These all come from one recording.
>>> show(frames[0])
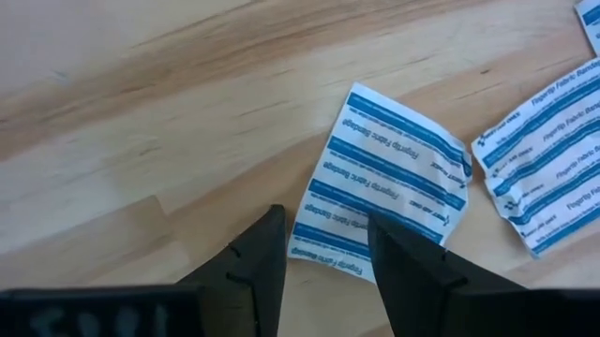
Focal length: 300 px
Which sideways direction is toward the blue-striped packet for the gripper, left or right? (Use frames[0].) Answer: right
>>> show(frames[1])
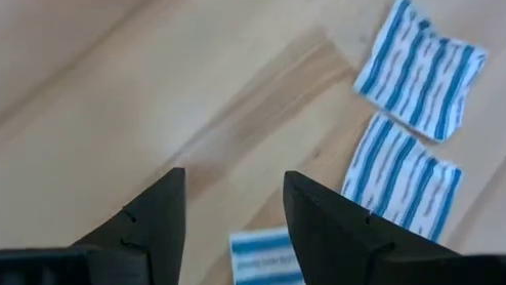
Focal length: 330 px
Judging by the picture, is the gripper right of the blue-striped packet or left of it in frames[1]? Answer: left
